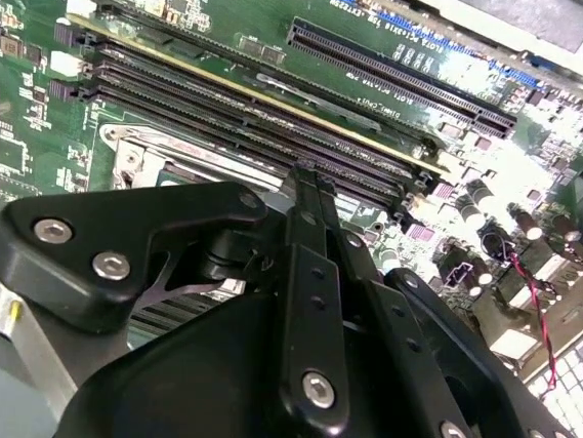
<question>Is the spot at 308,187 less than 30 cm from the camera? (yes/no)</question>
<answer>yes</answer>
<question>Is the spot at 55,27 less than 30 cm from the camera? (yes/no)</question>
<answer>yes</answer>
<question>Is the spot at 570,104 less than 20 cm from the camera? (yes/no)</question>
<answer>yes</answer>
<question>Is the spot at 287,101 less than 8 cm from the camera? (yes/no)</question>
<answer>no</answer>
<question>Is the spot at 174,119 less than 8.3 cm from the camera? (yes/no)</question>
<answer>no</answer>
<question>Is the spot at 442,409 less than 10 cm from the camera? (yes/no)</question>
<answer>yes</answer>
